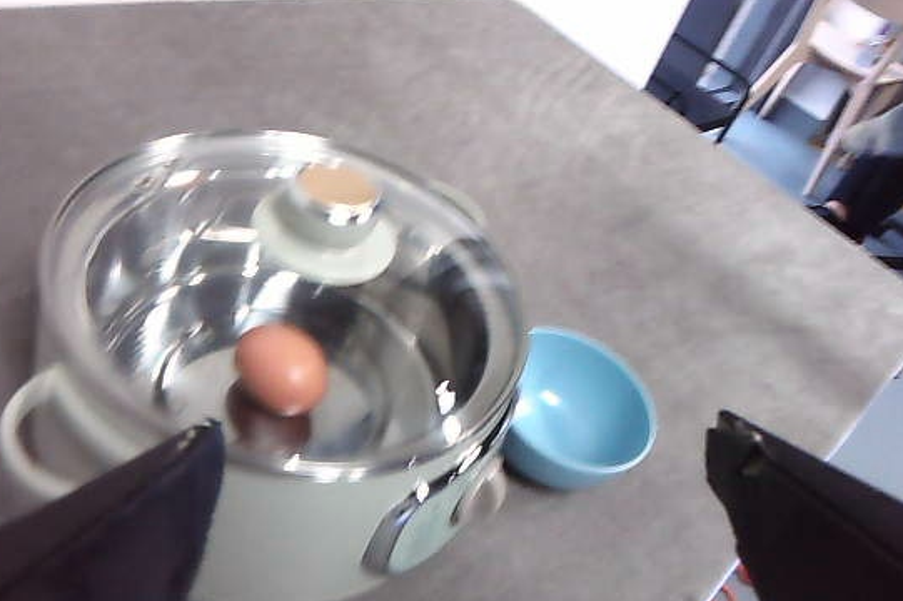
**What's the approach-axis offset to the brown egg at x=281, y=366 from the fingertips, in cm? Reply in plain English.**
Along the tool axis, the brown egg at x=281, y=366 sits beyond the tool tip by 26 centimetres.

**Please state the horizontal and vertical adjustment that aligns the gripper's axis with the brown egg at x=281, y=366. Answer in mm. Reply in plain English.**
Aligning the claw with the brown egg at x=281, y=366 in the gripper's own frame takes 101 millimetres to the left and 113 millimetres down.

